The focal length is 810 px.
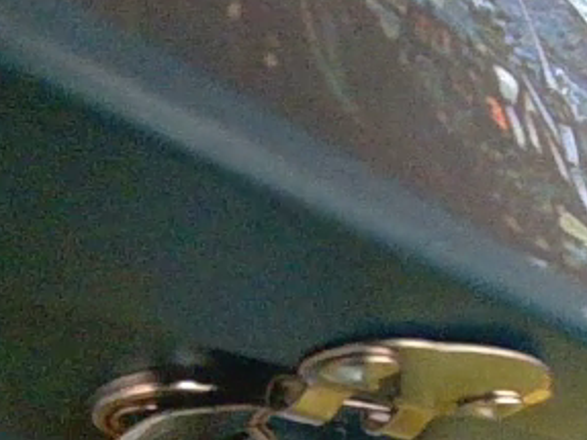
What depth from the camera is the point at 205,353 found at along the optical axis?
0.205ft

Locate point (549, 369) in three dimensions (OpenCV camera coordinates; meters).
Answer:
(0.020, 0.012, 0.063)

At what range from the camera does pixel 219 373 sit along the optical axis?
6.5 centimetres

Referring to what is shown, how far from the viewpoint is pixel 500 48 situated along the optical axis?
71 millimetres

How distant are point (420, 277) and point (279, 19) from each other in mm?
18

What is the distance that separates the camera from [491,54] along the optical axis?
6.9cm

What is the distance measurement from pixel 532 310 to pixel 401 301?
0.010 metres

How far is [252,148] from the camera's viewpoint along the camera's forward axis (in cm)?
4.1

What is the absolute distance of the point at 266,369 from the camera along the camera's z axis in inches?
2.56

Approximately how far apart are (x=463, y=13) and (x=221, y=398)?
38 millimetres

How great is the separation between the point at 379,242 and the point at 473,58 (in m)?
0.026

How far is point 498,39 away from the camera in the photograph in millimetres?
71

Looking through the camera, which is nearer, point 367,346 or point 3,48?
point 3,48

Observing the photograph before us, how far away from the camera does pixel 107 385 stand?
2.64 inches

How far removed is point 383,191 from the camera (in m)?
0.047

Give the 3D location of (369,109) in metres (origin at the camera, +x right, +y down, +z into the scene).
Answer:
(0.005, -0.007, 0.050)

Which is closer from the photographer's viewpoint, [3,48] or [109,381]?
[3,48]

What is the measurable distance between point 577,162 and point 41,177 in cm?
5.1

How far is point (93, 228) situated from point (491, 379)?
0.034m

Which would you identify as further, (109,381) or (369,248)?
(109,381)

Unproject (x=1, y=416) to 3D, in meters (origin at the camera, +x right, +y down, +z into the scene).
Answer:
(-0.027, 0.018, 0.073)
